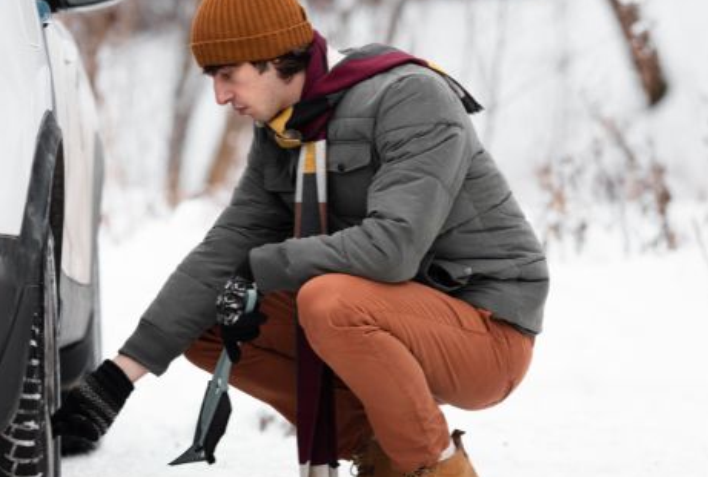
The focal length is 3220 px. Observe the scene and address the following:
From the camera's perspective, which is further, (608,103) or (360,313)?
(608,103)

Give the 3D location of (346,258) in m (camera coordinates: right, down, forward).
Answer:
(-0.02, 0.04, 6.52)

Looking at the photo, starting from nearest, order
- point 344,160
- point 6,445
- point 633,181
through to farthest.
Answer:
point 6,445
point 344,160
point 633,181

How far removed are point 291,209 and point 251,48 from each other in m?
0.78

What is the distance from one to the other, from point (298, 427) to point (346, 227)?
449 mm

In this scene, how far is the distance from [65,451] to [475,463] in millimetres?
1247

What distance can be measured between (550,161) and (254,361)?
11451 mm

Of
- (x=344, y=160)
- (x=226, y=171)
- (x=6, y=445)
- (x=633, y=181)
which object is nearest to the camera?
(x=6, y=445)

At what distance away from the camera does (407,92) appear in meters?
6.66

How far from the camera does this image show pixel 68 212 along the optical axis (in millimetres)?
6807

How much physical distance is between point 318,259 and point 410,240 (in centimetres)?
21

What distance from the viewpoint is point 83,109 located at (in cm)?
800

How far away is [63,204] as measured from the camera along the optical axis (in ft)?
21.5

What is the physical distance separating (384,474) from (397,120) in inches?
38.8

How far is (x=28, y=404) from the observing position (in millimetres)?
5736

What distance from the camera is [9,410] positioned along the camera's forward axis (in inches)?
205

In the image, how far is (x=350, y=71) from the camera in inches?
270

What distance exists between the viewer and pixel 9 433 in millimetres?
5741

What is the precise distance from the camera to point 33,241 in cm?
528

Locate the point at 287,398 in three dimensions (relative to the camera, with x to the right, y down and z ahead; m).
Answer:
(-0.15, 0.37, 7.37)

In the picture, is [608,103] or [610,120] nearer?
[610,120]

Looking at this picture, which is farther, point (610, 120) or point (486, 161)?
point (610, 120)

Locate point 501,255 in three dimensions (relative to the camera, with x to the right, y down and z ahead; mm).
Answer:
(317, 36, 6922)
